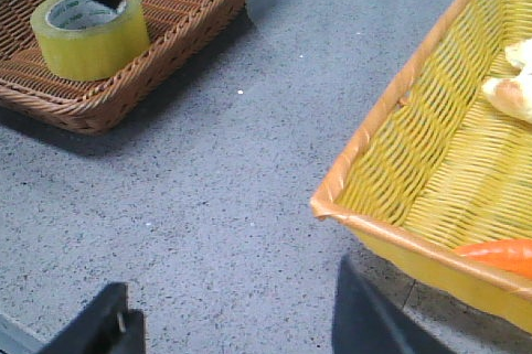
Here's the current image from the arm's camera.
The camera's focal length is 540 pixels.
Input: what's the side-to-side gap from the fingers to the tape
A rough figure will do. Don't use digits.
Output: left thirteen centimetres
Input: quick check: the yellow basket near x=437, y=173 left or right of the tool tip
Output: right
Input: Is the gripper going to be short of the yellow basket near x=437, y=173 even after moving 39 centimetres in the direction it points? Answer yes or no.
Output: no
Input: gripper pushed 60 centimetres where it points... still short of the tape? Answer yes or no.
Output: no
